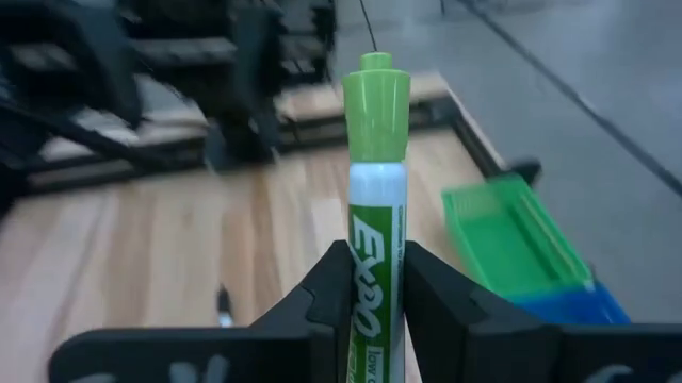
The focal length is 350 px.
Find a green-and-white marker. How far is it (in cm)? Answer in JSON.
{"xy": [377, 85], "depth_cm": 8.4}
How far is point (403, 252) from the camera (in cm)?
9.4
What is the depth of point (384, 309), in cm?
8.8
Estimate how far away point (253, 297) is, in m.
0.420
